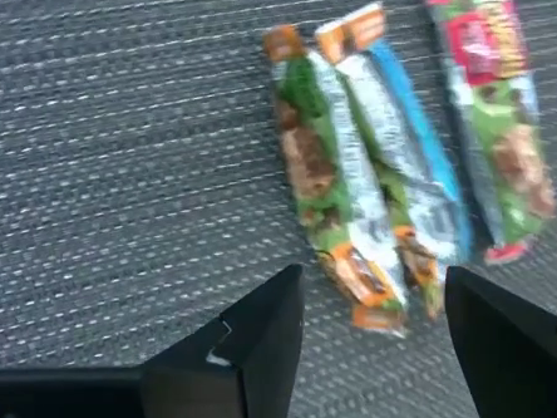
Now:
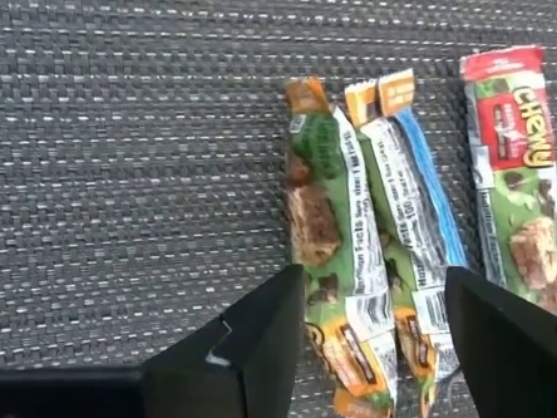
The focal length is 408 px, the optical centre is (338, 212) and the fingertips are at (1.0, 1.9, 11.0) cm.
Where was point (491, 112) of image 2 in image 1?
[458, 31]
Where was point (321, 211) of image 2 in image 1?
[314, 148]
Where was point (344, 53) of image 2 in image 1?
out of view
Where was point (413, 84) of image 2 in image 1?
[381, 17]
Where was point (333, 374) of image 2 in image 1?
[347, 291]
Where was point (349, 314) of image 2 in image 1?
[353, 238]
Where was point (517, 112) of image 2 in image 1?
[485, 27]
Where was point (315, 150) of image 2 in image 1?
[298, 92]
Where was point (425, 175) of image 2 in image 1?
[405, 101]
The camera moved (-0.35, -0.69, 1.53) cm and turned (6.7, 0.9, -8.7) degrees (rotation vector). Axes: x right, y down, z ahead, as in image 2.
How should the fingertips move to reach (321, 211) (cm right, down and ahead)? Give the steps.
Match in image 1: (314, 148)
Lens distortion: small
Without the rotation = (314, 148) rotated by (-6.7, -0.9, 8.7) degrees = (314, 193)
Parallax in y = 193 - 211 = -18 px
Pixels from centre = 193 - 212 = -19 px
Depth = (focal length × move down - pixels from centre × move ahead) / parallax = (408 × (-0.69) - (-19) × 1.53) / (-18) = (-281.52 - (-29.07)) / (-18) = -252.45 / (-18) = 14.0 cm
Right of the camera = (x - centre x) × depth / focal length = (321 - 338) × 14.0 / 408 = -0.6 cm
Down from the camera = (y - centre y) × depth / focal length = (211 - 212) × 14.0 / 408 = 0.0 cm
From the fingertips = (right, down, depth) - fingertips = (-0.6, 0.0, 14.0) - (1.0, 1.9, 11.0) = (-1.6, -1.9, 3.0) cm
Between the fingers? no
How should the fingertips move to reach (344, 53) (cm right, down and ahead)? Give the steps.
Match in image 1: out of view, so can't triangulate
Estimated depth ≈ 15.8 cm
Right of the camera = (x - centre x) × depth / focal length = (344 - 338) × 15.8 / 408 = 0.2 cm
Down from the camera = (y - centre y) × depth / focal length = (53 - 212) × 15.8 / 408 = -6.2 cm
From the fingertips = (right, down, depth) - fingertips = (0.2, -6.2, 15.8) - (1.0, 1.9, 11.0) = (-0.8, -8.1, 4.8) cm
Between the fingers? no
